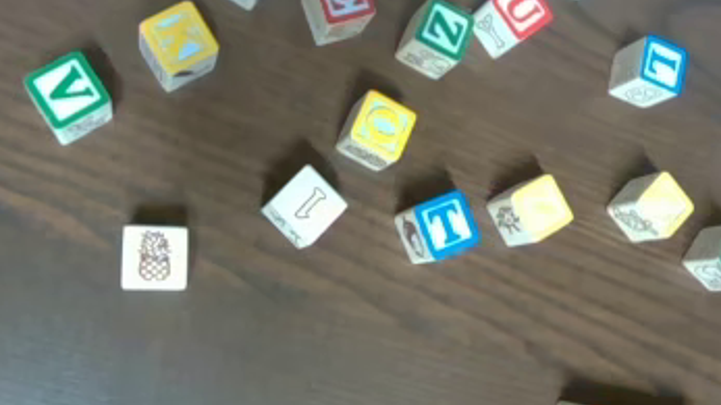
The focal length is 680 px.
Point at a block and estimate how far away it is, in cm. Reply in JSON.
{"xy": [65, 86], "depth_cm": 32.2}
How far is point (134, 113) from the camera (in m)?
0.359
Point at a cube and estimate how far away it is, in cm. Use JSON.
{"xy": [304, 208], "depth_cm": 34.4}
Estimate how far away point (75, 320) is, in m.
0.339
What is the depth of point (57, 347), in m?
0.335
